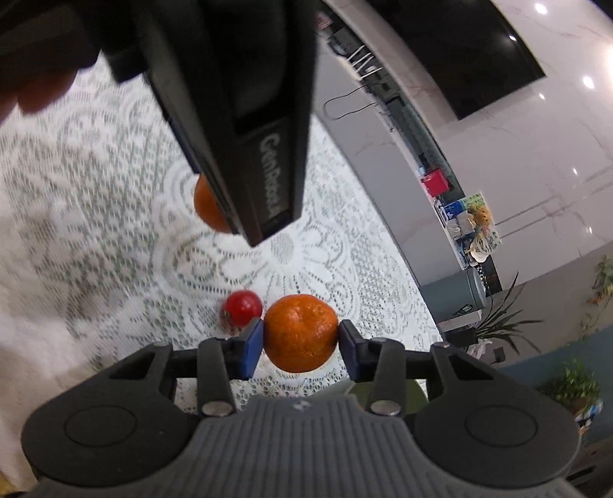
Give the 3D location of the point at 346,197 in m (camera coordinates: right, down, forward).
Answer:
(0.069, -0.097, 0.447)

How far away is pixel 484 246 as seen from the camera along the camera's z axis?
1.62 m

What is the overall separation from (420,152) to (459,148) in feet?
0.85

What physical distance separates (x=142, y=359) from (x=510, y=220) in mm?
2048

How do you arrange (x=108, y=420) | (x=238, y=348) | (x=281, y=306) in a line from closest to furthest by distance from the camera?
(x=108, y=420)
(x=238, y=348)
(x=281, y=306)

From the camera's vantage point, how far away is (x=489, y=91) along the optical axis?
1.19 m

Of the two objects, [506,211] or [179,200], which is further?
[506,211]

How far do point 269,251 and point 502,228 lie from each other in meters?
1.89

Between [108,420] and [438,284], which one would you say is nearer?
[108,420]

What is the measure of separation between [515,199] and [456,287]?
2.453ft

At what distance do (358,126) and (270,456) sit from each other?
1710 mm

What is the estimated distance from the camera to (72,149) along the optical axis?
0.15 metres

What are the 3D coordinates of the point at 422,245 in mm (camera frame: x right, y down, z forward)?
(734, -74, 1647)

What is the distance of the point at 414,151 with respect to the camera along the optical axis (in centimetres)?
164.7

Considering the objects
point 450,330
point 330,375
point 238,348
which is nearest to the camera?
point 238,348

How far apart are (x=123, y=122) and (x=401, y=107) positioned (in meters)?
1.84

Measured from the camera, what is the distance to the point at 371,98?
1.47 meters

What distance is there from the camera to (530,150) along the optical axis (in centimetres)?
126.4

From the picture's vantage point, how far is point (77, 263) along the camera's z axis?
142 millimetres

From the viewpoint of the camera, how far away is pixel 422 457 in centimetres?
3.8

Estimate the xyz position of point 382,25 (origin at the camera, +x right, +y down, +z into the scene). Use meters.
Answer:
(0.515, -1.500, 1.349)

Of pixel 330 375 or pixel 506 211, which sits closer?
pixel 330 375

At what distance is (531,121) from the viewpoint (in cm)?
117.9
